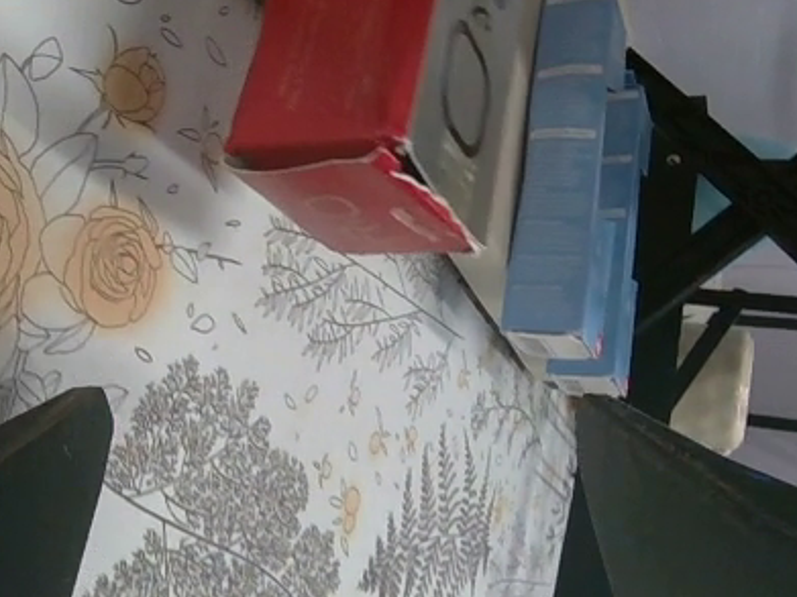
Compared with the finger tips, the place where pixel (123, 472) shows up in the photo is lower.
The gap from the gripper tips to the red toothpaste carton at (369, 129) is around 5.2 centimetres.
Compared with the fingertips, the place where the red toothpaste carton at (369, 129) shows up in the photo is higher.
